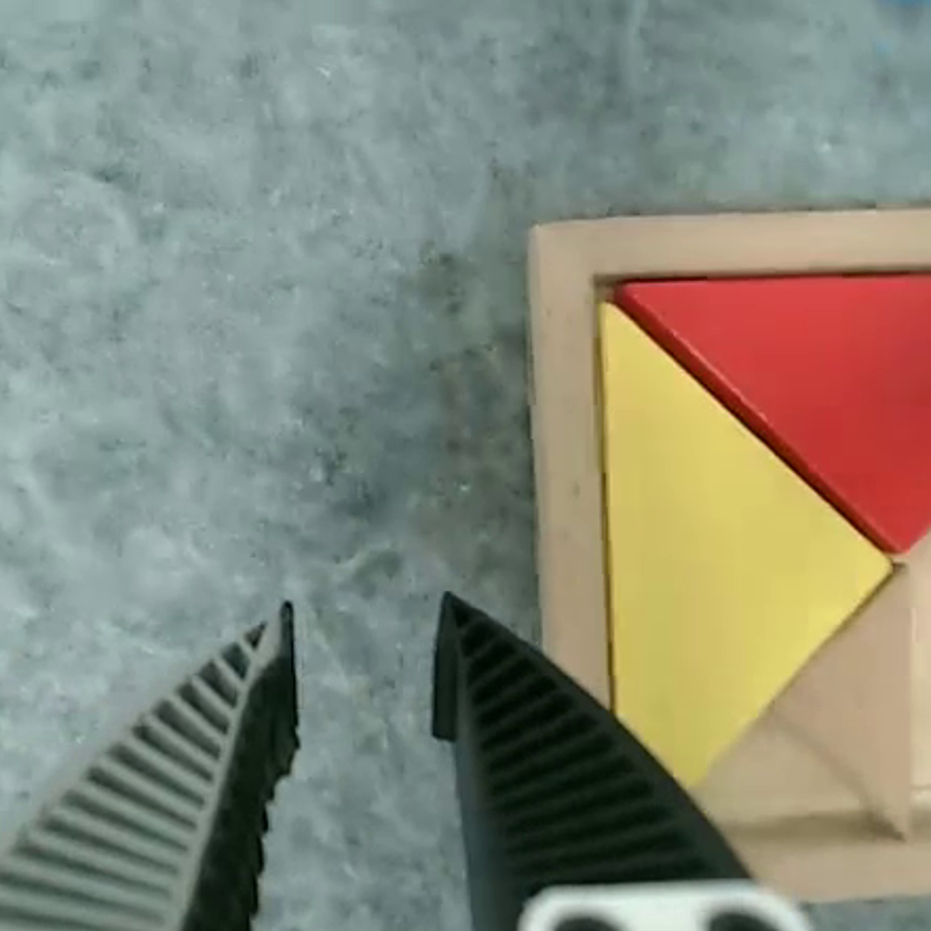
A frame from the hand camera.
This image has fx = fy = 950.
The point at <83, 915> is 9.3 cm above the work surface.
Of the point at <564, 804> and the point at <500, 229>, the point at <564, 804> is higher.
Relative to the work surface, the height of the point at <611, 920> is 9.7 cm.
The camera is 17.3 cm above the work surface.
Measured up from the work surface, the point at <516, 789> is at 7.7 cm.
